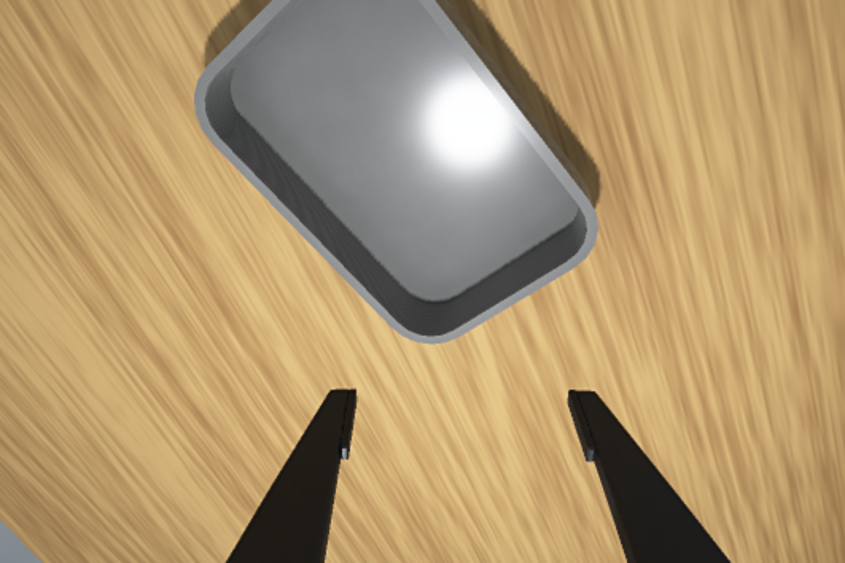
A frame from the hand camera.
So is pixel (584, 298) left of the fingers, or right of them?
right
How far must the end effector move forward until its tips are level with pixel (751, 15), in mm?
232 millimetres
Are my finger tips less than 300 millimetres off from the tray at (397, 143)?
yes
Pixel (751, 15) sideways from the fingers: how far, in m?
right: 0.169 metres
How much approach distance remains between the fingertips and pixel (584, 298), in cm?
24.7 centimetres
